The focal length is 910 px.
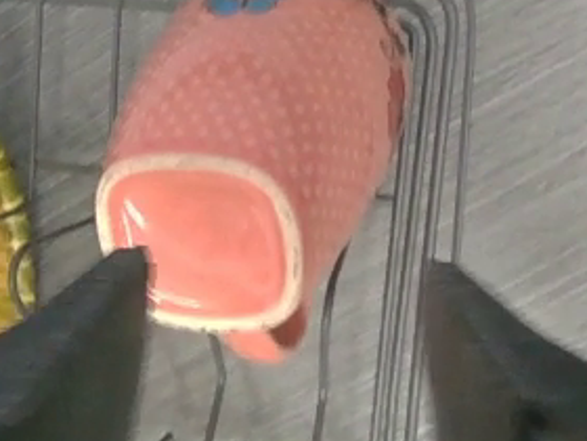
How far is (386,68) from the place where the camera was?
0.813 feet

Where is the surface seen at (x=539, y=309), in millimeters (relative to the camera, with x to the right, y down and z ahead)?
(92, 33, 339)

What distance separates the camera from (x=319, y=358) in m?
0.35

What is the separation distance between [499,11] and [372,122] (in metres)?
0.12

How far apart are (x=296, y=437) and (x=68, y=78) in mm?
168

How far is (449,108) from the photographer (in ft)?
1.09

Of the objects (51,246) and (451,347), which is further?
(51,246)

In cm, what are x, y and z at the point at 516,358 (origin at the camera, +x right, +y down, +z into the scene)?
(2.4, 1.5, 9.9)

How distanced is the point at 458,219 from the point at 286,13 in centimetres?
14.1

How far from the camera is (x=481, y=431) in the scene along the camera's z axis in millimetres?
97

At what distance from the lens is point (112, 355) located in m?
0.12

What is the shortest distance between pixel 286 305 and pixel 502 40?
6.55 inches

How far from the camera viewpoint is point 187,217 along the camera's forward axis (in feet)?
0.64

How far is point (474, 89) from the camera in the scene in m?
0.33

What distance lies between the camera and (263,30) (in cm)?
21.4

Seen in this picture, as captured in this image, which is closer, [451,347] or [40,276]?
[451,347]

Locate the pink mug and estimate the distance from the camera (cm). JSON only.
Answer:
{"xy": [263, 139], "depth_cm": 19.4}
